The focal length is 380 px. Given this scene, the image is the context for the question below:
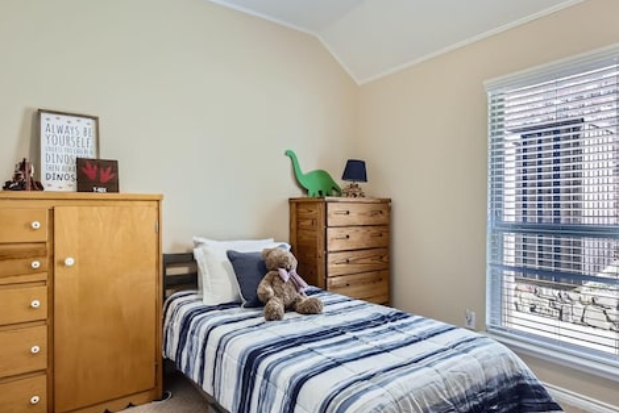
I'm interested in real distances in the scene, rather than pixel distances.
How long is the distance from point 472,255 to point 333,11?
243 cm

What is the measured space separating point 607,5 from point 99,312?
360cm

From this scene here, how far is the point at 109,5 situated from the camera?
9.09 feet

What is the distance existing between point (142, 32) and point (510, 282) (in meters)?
3.32

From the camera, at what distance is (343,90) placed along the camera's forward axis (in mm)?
4073

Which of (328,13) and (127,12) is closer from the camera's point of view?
(127,12)

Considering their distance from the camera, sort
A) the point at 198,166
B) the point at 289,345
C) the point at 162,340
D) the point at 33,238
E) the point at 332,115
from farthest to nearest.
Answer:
the point at 332,115 → the point at 198,166 → the point at 162,340 → the point at 33,238 → the point at 289,345

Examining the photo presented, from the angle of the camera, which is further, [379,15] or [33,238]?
[379,15]

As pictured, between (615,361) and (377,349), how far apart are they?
5.47ft

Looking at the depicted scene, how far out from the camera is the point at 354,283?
3431 mm

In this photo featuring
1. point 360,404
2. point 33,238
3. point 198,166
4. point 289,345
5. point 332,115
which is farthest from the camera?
point 332,115

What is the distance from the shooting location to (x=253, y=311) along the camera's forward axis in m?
2.38

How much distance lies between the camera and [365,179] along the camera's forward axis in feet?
12.1

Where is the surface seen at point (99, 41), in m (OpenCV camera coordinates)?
(-1.47, -1.16, 2.73)

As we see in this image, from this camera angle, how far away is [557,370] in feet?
8.32

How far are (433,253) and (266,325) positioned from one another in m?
1.84

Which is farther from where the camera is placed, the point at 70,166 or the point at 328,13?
the point at 328,13

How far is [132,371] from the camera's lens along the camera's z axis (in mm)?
2407

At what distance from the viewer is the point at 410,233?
3.56 meters

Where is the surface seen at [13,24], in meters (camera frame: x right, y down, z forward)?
(-1.85, -1.14, 2.46)

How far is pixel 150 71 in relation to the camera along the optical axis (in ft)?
9.58

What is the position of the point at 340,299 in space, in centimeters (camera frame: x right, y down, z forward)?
(22, 65, 266)

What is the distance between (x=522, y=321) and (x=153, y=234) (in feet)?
8.71
